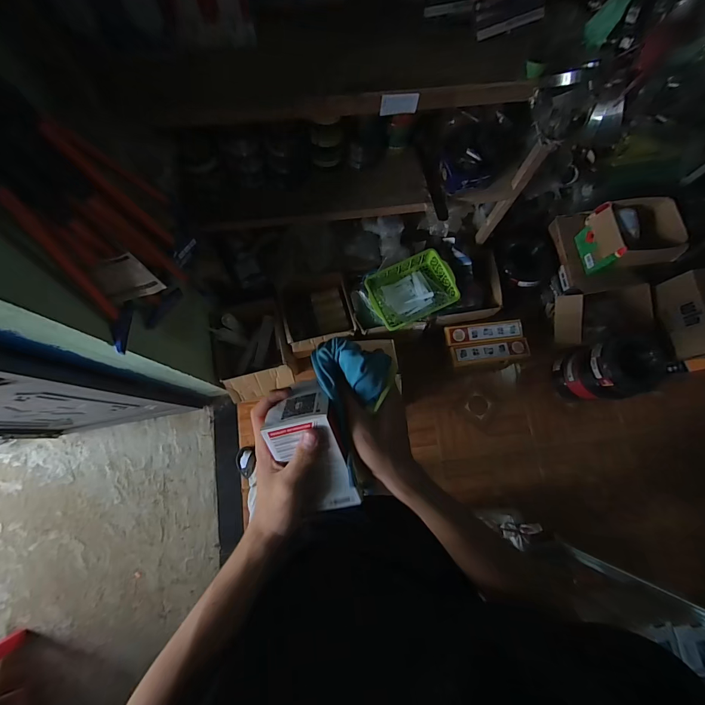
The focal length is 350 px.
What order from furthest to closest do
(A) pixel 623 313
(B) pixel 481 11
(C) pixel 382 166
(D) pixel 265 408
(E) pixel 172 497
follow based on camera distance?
(E) pixel 172 497 → (A) pixel 623 313 → (C) pixel 382 166 → (B) pixel 481 11 → (D) pixel 265 408

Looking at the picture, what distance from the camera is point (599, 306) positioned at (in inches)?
50.10

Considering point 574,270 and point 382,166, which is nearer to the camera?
point 382,166

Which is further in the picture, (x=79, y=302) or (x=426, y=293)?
(x=426, y=293)

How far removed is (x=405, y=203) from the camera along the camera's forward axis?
104.9cm

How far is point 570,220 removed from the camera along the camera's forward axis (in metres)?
1.375

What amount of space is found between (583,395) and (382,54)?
1.308 meters

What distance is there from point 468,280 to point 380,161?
21.87 inches

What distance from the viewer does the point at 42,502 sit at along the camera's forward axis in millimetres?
1348

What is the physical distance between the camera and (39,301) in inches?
22.40

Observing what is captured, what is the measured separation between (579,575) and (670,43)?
1.411 m

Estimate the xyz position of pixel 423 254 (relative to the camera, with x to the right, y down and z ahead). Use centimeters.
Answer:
(26.0, -36.2, 129.5)

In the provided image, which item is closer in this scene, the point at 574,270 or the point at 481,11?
the point at 481,11

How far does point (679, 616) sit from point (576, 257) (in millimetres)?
1123

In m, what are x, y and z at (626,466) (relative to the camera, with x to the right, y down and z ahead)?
(1.027, 0.429, 1.319)

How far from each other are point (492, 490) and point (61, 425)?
1621 mm

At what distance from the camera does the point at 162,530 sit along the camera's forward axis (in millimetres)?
1349

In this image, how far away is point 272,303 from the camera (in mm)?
1339

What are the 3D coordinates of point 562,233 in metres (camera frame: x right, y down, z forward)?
(0.834, -0.471, 1.398)

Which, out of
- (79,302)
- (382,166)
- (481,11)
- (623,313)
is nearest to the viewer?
(79,302)

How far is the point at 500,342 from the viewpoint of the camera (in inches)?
53.54

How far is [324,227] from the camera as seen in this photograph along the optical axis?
1209 mm

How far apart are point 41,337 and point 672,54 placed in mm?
1098
